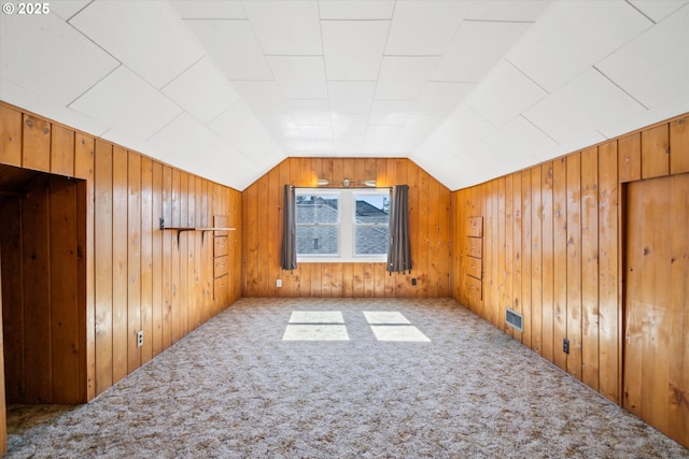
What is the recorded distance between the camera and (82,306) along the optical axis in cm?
234

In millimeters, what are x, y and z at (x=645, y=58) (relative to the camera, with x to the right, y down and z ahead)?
(1494, -850, 1746)

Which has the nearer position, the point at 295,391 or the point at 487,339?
the point at 295,391

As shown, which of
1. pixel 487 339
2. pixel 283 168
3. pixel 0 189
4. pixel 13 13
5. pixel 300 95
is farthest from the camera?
pixel 283 168

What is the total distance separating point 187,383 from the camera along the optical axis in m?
2.70

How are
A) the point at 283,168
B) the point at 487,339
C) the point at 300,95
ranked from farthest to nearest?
1. the point at 283,168
2. the point at 487,339
3. the point at 300,95

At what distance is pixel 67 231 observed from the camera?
2346 mm

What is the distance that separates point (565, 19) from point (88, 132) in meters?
2.93

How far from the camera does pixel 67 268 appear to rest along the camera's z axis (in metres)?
2.34

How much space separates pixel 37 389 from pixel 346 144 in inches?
157

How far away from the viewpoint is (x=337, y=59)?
2453mm

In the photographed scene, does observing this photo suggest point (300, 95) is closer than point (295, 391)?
No

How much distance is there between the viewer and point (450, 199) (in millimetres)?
5793

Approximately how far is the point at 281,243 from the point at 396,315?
2.19 meters

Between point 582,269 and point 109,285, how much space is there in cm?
357

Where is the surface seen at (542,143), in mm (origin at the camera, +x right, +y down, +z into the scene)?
(1669, -728, 2971)

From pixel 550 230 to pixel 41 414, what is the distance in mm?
4056

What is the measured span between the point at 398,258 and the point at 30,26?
4.83 meters

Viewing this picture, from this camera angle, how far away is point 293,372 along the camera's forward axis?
9.53ft

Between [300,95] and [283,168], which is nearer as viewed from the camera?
[300,95]

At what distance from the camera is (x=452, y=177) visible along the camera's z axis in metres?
5.20

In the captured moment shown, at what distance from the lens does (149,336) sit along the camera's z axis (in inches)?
122

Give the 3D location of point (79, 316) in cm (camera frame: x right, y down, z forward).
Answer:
(-176, 58, 233)
